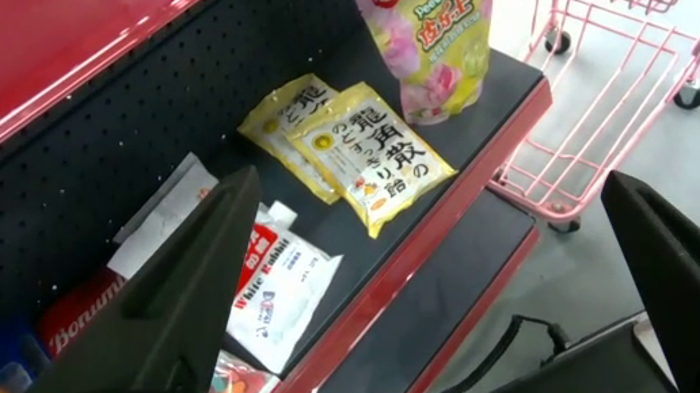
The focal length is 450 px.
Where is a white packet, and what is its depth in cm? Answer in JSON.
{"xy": [290, 269], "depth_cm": 48.0}
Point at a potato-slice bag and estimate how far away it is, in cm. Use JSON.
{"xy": [376, 161], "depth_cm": 53.4}
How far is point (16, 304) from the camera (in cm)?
48.9
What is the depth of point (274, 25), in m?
0.567
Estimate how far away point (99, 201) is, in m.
0.504
